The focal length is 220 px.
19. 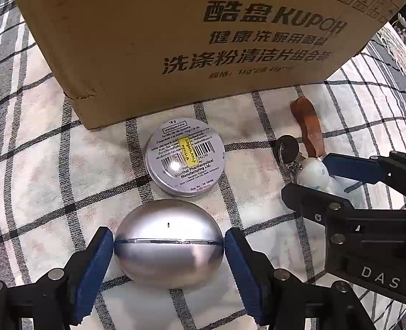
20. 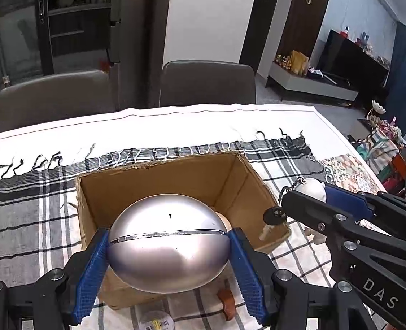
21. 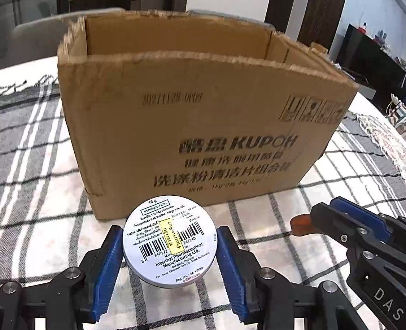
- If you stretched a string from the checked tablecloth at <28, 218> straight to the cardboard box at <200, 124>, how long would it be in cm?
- approx. 18.8 cm
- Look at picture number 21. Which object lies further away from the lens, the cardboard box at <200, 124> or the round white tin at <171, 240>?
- the cardboard box
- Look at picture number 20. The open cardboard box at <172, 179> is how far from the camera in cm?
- approx. 31.2 cm
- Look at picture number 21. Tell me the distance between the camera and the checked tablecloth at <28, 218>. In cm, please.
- approx. 16.4 cm
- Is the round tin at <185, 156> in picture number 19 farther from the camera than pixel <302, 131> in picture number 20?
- no
